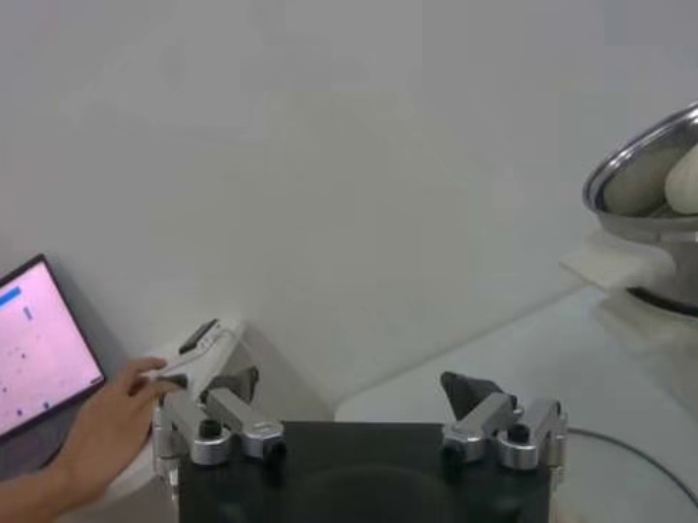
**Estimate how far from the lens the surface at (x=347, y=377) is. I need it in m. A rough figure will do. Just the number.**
0.75

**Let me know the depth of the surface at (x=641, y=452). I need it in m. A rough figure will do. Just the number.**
0.40

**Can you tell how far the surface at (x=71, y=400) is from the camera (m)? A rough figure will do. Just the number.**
0.76

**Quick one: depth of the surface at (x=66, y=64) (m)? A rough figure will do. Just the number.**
0.67

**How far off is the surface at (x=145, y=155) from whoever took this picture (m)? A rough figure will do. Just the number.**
0.70

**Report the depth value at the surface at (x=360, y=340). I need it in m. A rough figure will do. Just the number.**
0.74

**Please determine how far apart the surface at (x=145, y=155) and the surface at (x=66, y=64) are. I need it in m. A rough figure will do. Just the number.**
0.17

